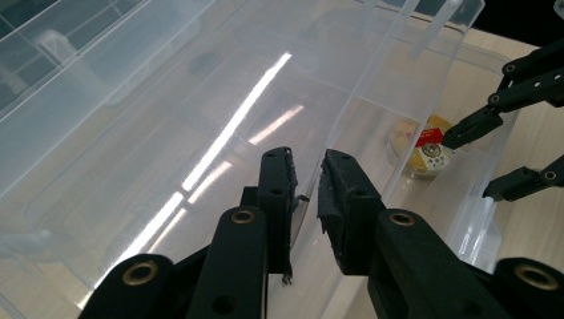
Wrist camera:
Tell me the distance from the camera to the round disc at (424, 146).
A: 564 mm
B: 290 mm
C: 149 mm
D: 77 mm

B: 290 mm

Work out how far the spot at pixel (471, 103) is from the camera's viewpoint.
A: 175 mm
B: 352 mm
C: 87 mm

B: 352 mm

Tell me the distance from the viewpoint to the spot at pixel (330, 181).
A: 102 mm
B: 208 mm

A: 102 mm

